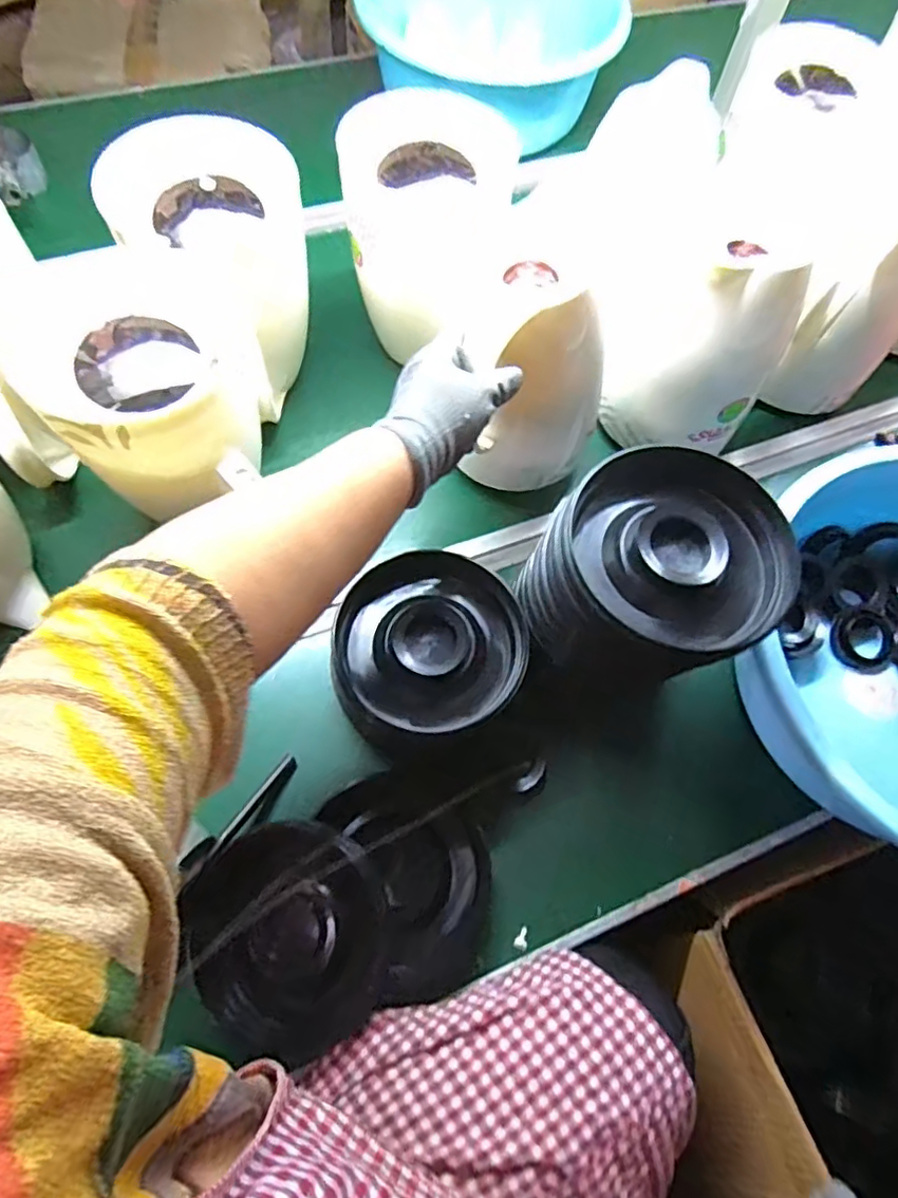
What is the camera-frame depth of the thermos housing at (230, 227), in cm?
59.3
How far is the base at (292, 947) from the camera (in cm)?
46.3
